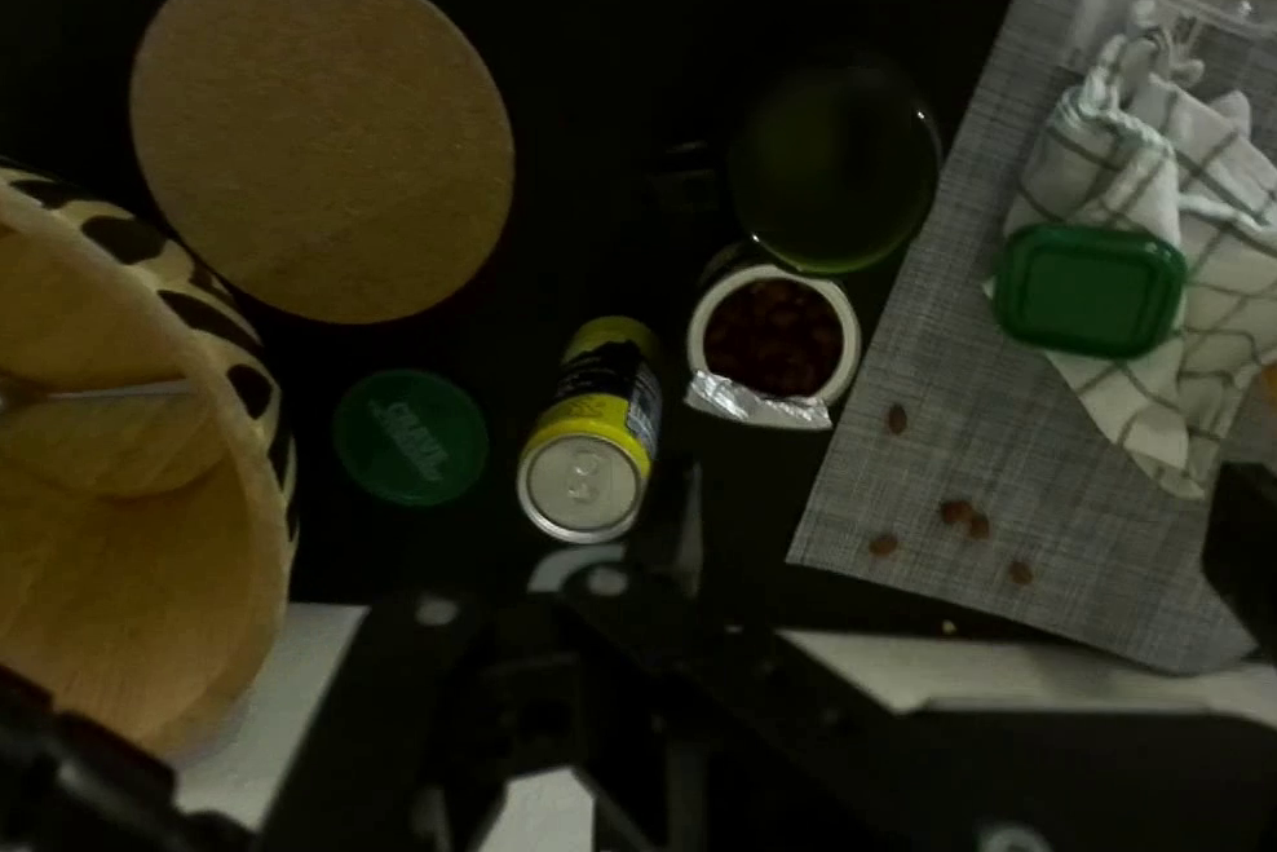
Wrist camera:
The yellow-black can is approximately 0.05 m in width.
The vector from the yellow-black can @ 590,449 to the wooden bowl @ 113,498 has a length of 0.34 m.
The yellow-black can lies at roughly 0.39 m from the camera.
